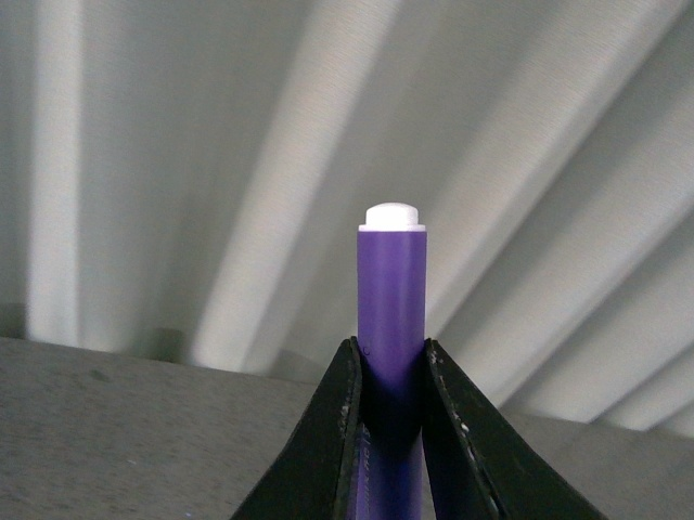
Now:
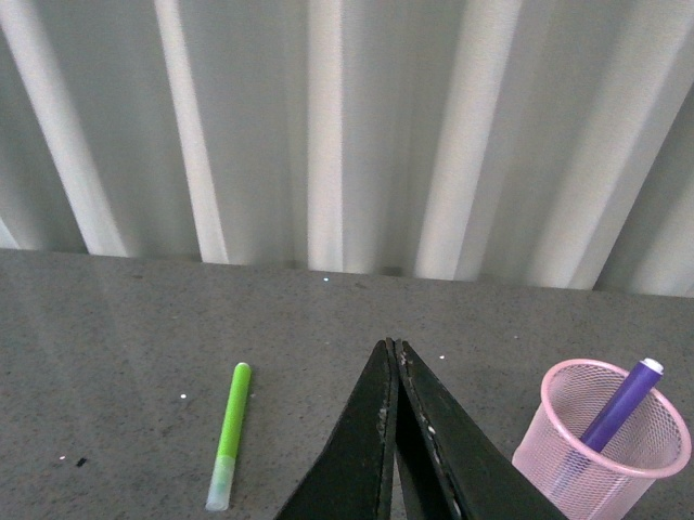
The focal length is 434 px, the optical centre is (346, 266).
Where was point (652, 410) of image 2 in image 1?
out of view
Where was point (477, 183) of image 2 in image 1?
[283, 269]
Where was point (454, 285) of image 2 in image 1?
[238, 381]
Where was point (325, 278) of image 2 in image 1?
[42, 359]
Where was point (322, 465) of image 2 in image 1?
on the gripper
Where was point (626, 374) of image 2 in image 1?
out of view
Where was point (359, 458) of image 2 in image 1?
on the gripper
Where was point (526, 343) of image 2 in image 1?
hidden
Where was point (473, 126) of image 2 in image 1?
[287, 199]
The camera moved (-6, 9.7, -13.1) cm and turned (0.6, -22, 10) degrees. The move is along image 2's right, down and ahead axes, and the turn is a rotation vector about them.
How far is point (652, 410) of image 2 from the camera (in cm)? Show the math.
In image 1: out of view, so can't triangulate
Estimated depth ≈ 29.8 cm
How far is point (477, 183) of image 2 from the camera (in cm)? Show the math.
In image 1: (283, 269)
Lens distortion: small
With the camera's turn undone = (283, 269) rotated by (-0.6, 22, -10) degrees = (453, 270)
Parallax in y = 270 - 183 = 87 px
Pixels from centre = 270 - 266 = 4 px
Depth = (focal length × move down - pixels from centre × move ahead) / parallax = (434 × 9.7 - 4 × (-13.1)) / 87 = (4209.8 - (-52.4)) / 87 = 4262.2 / 87 = 49.0 cm
